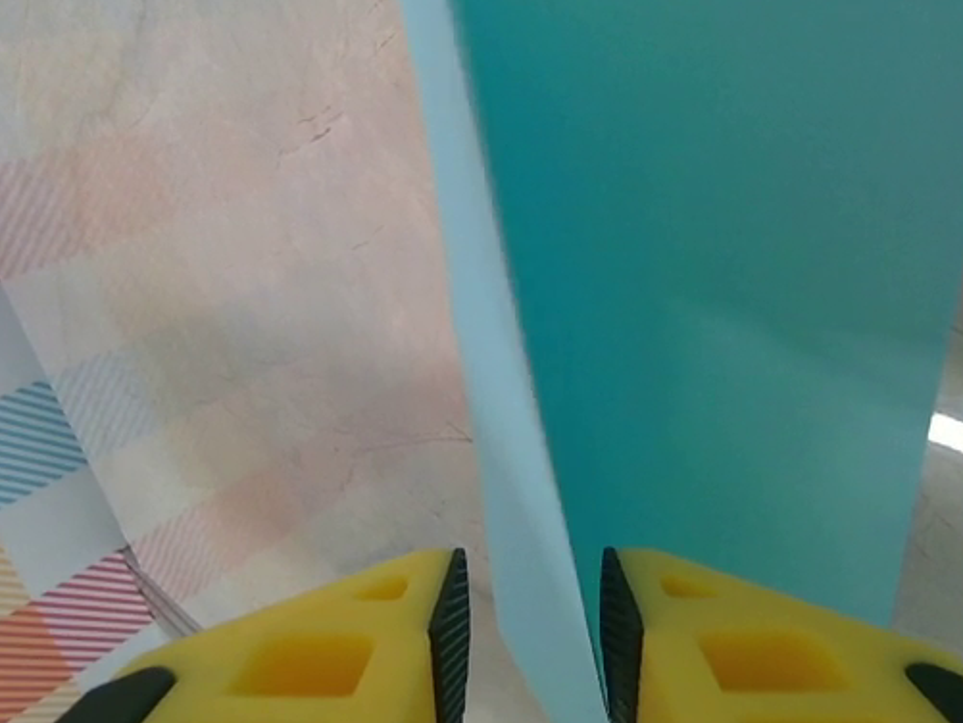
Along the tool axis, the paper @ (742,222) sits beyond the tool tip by 3.2 cm.
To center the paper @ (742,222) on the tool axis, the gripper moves 2.9 cm to the right and 3.6 cm up.
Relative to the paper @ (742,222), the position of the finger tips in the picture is lower.
